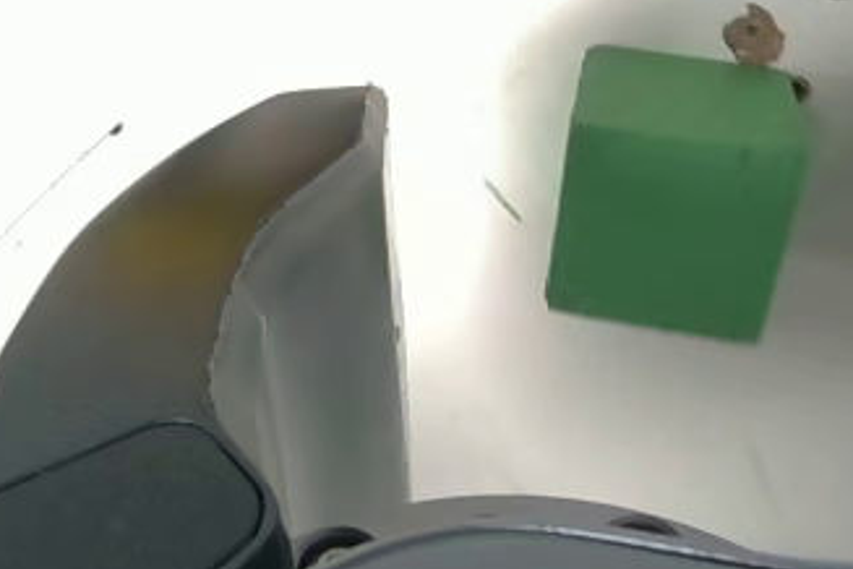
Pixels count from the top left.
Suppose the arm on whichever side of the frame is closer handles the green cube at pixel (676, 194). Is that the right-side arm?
Yes

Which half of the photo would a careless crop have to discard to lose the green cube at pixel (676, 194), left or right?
Right

